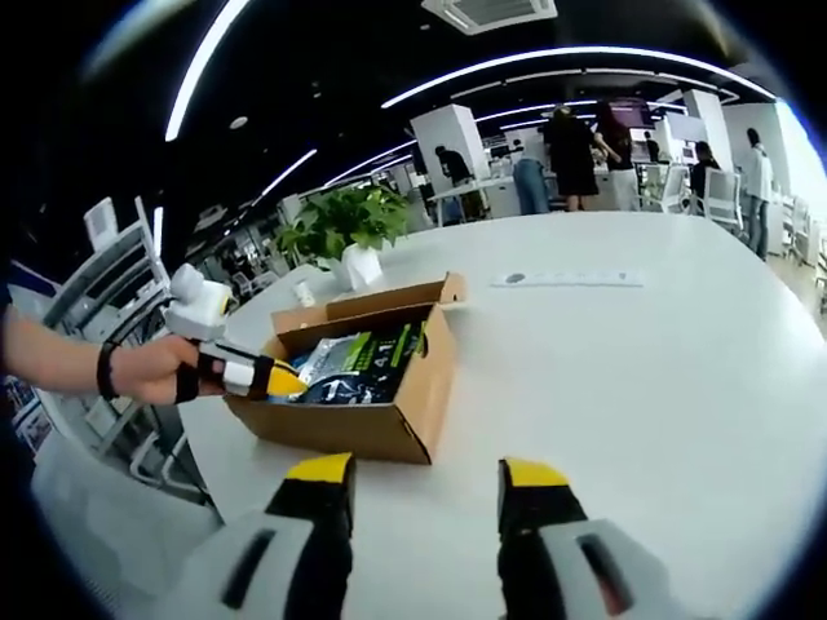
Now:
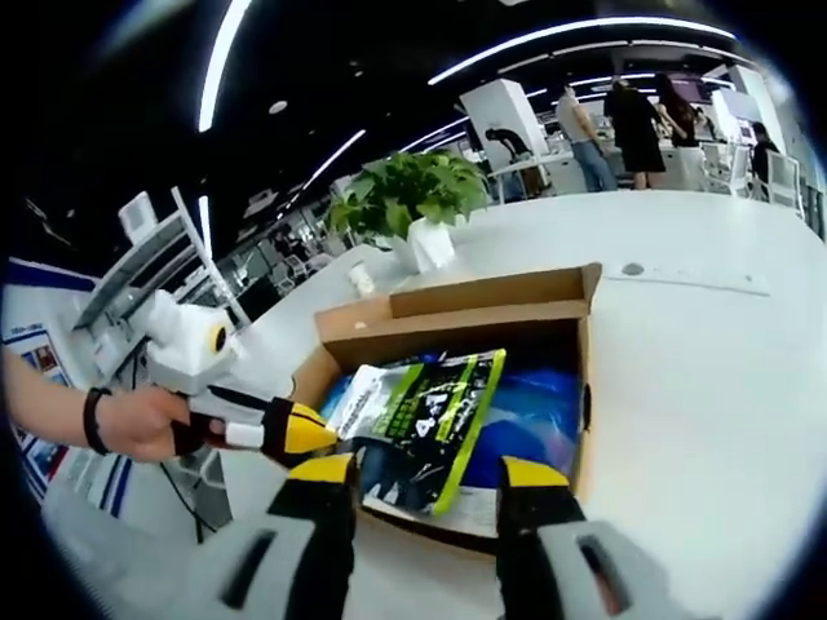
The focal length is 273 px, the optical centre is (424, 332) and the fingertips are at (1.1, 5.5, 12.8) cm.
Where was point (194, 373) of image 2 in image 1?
[209, 325]
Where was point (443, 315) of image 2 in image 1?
[358, 316]
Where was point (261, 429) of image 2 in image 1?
[252, 370]
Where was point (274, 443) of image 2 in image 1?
[259, 384]
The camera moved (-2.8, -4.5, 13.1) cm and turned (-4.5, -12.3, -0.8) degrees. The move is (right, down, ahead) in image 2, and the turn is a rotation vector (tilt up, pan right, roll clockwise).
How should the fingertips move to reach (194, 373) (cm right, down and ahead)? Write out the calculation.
Match in image 1: (209, 325)
Lens distortion: too large to triangulate
Depth by eye ≈ 14.8 cm
Right of the camera ≈ -17.2 cm
Down from the camera ≈ 3.1 cm
Offset = (right, down, depth) - fingertips = (-17.2, 3.1, 14.8) - (1.1, 5.5, 12.8) = (-18.3, -2.4, 2.0) cm
Between the fingers? no
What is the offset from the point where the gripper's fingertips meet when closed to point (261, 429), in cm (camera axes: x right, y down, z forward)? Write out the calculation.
Match in image 1: (252, 370)
Lens distortion: too large to triangulate
Depth by eye ≈ 17.3 cm
Right of the camera ≈ -12.5 cm
Down from the camera ≈ 7.5 cm
Offset = (right, down, depth) - fingertips = (-12.5, 7.5, 17.3) - (1.1, 5.5, 12.8) = (-13.6, 2.0, 4.5) cm
Between the fingers? no
